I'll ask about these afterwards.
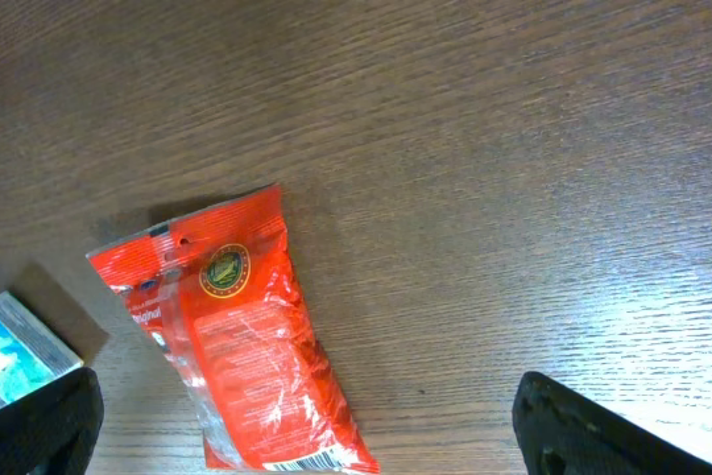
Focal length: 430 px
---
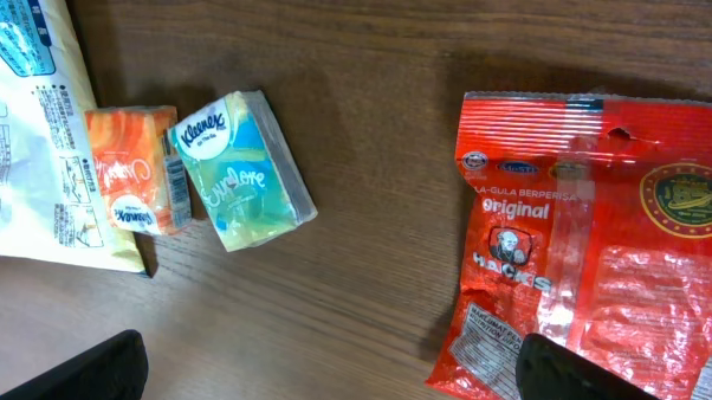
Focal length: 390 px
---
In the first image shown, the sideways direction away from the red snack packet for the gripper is right.
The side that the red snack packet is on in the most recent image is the right.
